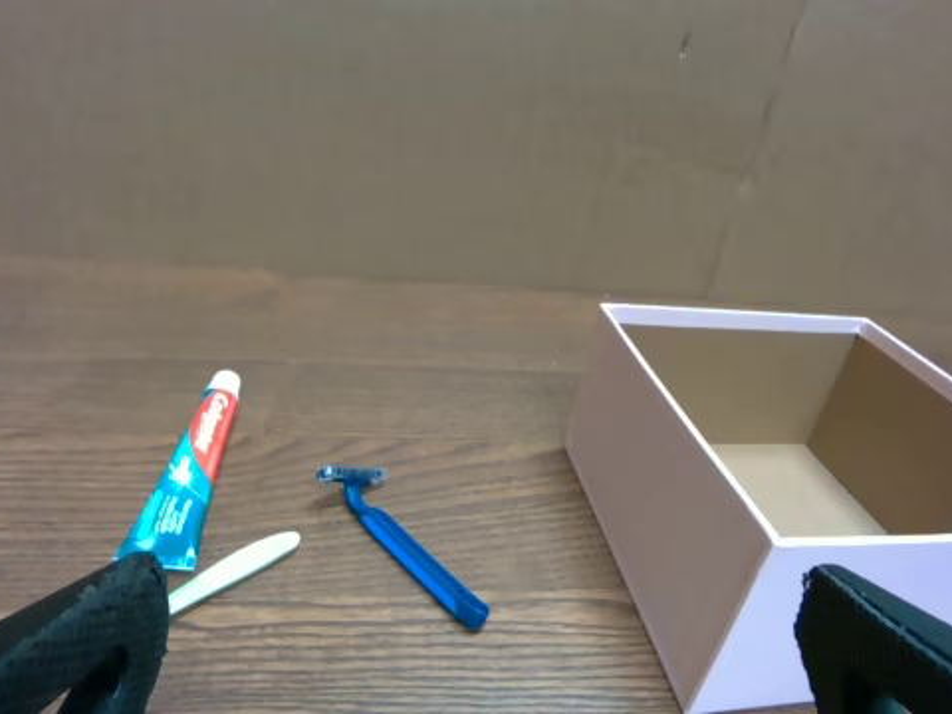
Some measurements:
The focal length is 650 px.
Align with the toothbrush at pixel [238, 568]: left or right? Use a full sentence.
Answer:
Measured against the claw, the toothbrush at pixel [238, 568] lies left.
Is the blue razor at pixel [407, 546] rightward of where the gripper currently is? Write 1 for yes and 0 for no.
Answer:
0
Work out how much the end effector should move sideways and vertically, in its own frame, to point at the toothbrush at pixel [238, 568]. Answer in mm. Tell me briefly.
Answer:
Go 113mm to the left and 141mm down.
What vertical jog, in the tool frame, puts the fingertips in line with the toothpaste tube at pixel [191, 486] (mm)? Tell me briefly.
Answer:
You'd move 125mm down.
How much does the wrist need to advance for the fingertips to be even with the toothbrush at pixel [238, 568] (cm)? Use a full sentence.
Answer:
Depth-wise, along the approach, the toothbrush at pixel [238, 568] lies in front of the fingers by 14.8cm.
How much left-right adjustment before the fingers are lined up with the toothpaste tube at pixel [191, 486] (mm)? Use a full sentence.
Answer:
Taken left-right from the claw, the toothpaste tube at pixel [191, 486] is located 148mm to the left.
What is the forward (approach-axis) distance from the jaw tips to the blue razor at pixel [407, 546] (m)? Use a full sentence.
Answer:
Ignoring sideways offset, the blue razor at pixel [407, 546] is ahead of the fingertips along the gripper's axis by 0.173m.
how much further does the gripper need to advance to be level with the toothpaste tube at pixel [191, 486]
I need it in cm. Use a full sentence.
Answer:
The forward distance from the fingertips along the approach axis to the toothpaste tube at pixel [191, 486] is 18.7cm.
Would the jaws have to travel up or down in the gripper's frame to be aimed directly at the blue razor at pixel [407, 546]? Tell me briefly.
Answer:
The gripper should go down.
